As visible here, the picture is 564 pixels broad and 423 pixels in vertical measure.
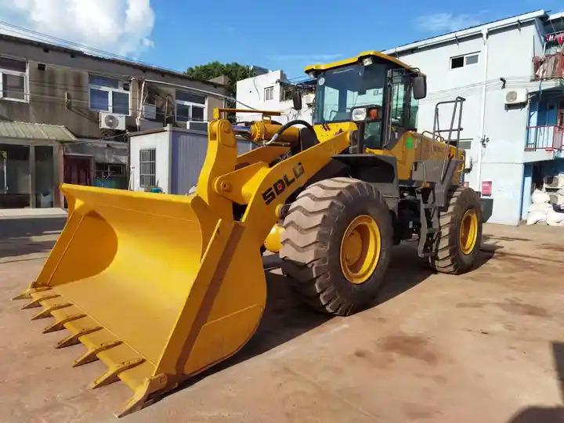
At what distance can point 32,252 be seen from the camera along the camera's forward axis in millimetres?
7414

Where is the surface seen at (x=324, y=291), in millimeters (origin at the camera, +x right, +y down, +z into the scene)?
(373, 694, 3650)

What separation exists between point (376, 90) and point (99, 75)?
14.7m

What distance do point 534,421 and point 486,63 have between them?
51.1 ft

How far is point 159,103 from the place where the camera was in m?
18.3

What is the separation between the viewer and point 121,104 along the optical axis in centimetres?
1730

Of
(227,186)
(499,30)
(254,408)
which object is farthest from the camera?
(499,30)

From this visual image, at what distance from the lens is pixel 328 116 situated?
17.7ft

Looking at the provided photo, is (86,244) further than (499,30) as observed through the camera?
No

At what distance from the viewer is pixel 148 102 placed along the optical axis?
1788 centimetres

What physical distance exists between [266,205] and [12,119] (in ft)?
49.6

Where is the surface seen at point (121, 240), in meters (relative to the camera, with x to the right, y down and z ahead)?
(-1.68, 0.30, 4.37)

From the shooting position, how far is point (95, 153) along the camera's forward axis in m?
16.2

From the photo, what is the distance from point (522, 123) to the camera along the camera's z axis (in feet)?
48.1

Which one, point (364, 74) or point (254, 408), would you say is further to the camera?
point (364, 74)

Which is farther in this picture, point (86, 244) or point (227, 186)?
point (86, 244)

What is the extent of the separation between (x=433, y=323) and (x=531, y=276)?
10.6ft

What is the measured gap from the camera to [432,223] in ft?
18.4

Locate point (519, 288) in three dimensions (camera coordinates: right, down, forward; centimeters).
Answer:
(318, 103, 559)

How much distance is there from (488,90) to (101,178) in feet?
49.1

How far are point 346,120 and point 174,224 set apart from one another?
2.72 meters

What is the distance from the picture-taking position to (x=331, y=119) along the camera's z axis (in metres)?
5.36

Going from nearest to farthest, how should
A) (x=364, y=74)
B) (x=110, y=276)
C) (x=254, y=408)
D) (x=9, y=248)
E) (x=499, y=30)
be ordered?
(x=254, y=408) < (x=110, y=276) < (x=364, y=74) < (x=9, y=248) < (x=499, y=30)
